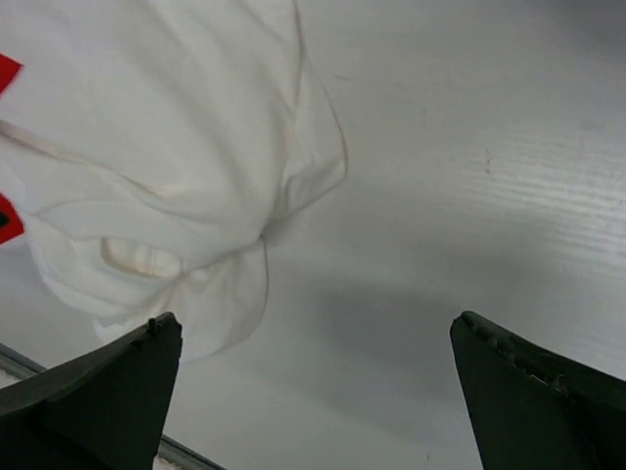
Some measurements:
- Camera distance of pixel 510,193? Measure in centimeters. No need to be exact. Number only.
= 23
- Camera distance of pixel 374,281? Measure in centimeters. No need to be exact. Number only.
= 26
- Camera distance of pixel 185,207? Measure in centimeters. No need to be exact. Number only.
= 25
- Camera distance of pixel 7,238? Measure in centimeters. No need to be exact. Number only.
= 31
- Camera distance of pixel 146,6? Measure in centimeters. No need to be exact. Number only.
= 26
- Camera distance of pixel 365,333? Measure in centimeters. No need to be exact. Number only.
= 26
